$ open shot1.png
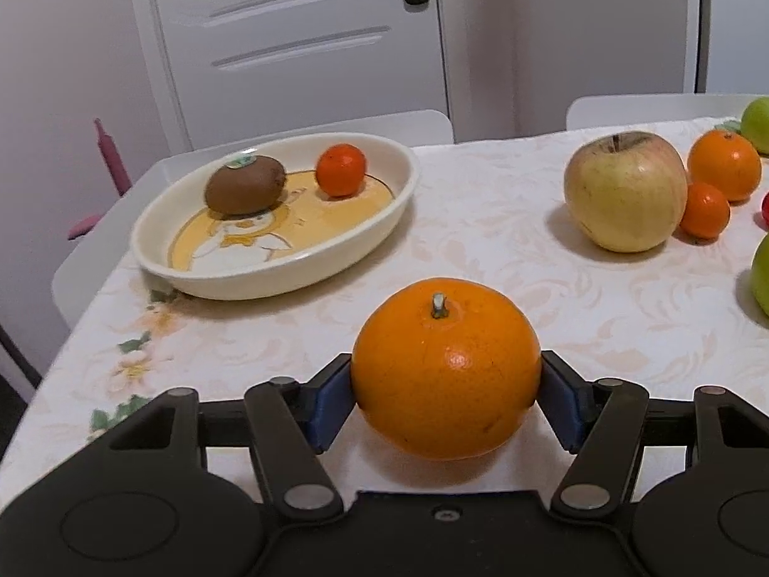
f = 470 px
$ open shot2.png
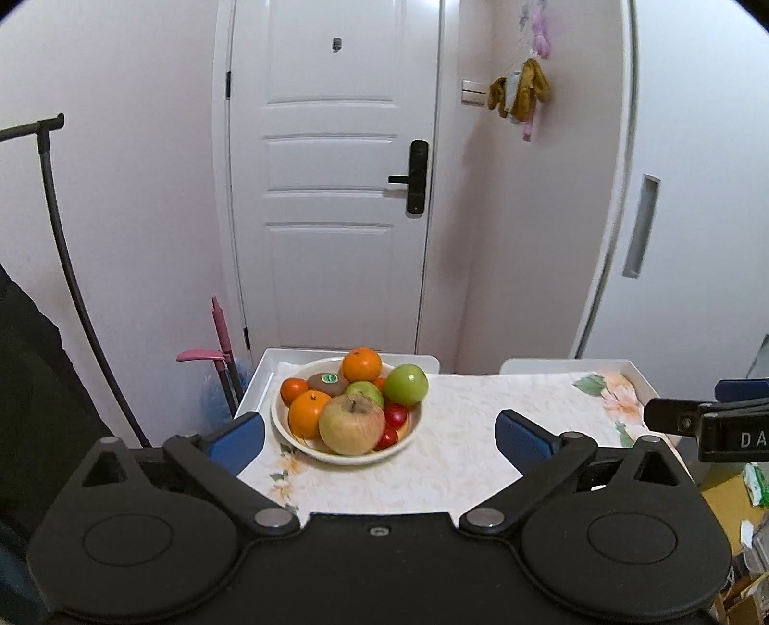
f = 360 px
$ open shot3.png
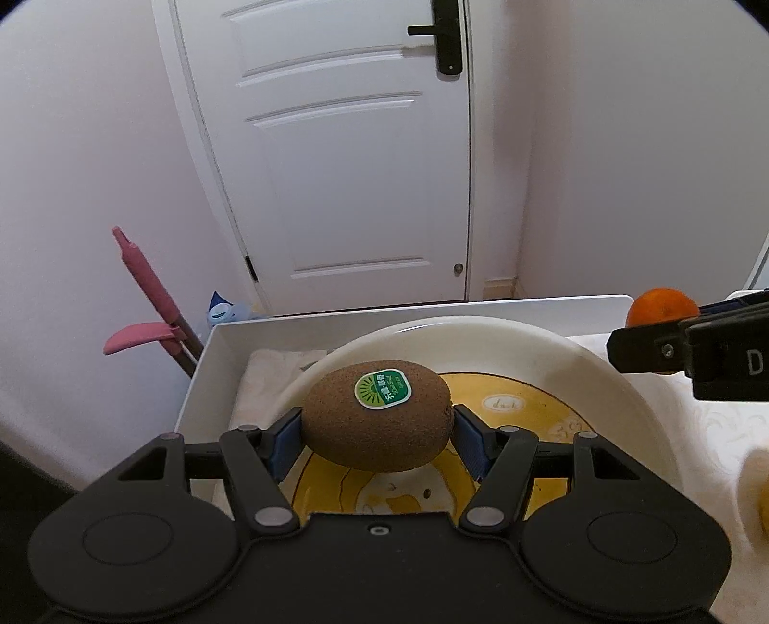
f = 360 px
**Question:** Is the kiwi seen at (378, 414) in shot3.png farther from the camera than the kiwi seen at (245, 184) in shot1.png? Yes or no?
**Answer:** no

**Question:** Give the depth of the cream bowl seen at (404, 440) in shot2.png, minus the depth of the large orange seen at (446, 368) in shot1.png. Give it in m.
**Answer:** 0.281 m

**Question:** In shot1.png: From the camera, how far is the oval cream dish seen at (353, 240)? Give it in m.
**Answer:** 0.231 m

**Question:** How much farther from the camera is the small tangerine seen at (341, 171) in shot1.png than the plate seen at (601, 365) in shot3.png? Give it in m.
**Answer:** 0.155 m

